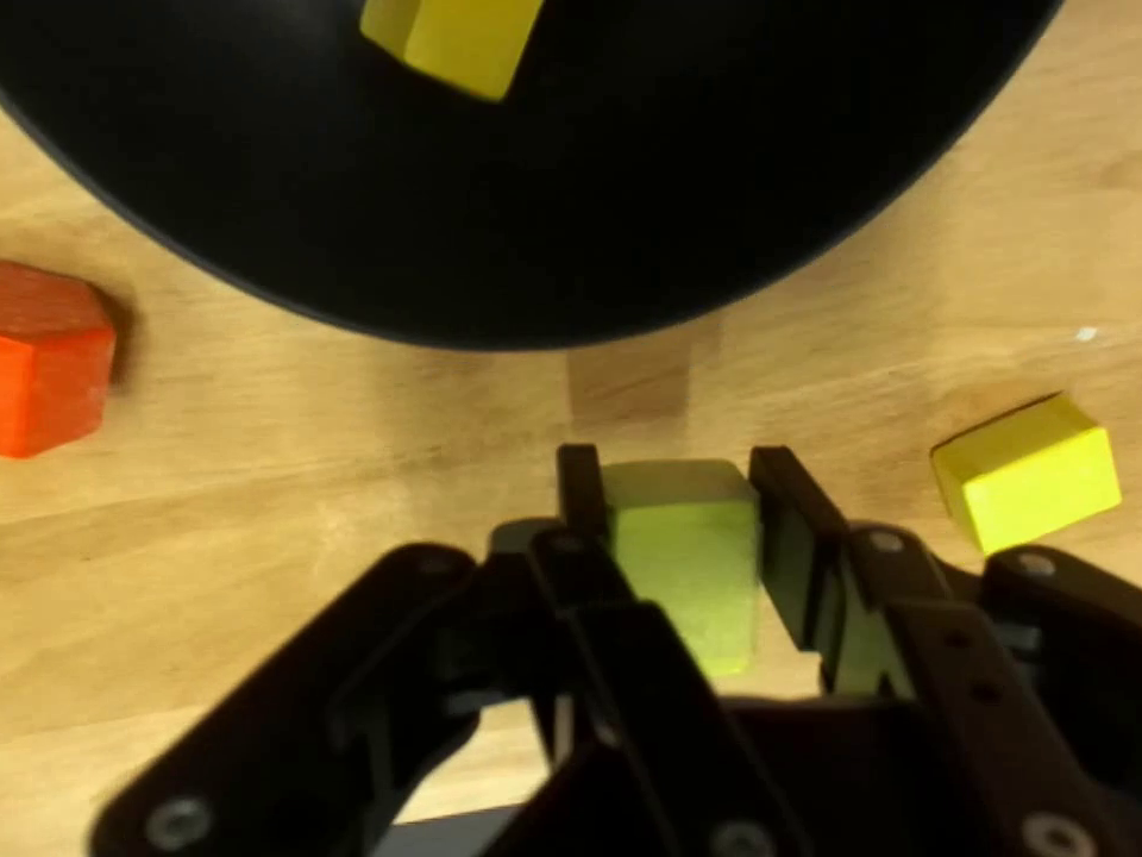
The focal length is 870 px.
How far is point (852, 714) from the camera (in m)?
0.095
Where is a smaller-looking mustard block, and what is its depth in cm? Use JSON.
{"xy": [1027, 474], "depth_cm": 22.5}
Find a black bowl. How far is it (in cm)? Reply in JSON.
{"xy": [551, 218], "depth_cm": 16.7}
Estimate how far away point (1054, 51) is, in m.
0.191
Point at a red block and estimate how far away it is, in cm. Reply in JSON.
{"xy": [11, 337], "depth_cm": 17.2}
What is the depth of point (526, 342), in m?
0.140
